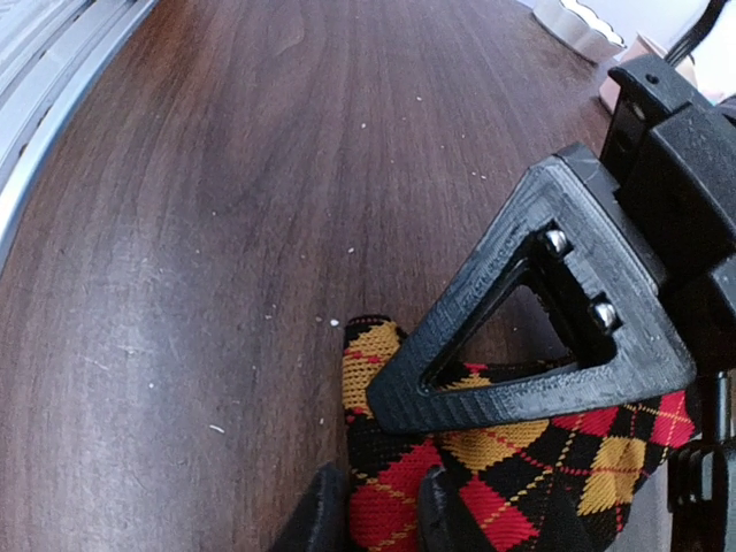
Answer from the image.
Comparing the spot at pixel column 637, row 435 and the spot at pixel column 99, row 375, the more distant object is the spot at pixel column 637, row 435.
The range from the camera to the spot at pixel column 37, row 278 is 0.094 m.
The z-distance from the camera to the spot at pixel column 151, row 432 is 0.090 m.
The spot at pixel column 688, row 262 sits 0.062 m from the camera.
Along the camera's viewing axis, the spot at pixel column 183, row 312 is 0.109 m out.
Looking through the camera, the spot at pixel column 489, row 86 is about 0.238 m away.
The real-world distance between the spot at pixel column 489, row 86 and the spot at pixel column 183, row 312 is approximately 0.234 m.
